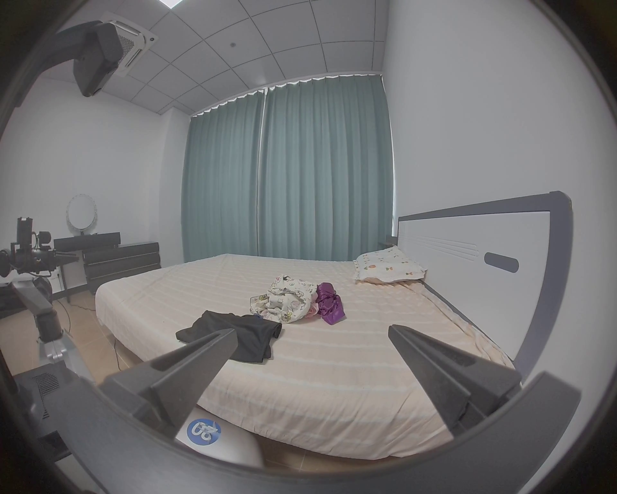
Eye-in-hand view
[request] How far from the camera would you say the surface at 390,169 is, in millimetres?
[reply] about 1722 millimetres
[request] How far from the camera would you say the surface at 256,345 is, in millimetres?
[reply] about 415 millimetres
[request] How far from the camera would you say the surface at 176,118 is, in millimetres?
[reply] about 1986 millimetres
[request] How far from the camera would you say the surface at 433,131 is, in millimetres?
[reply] about 729 millimetres
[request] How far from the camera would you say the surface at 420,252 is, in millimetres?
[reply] about 976 millimetres
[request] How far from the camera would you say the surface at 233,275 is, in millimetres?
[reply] about 1116 millimetres
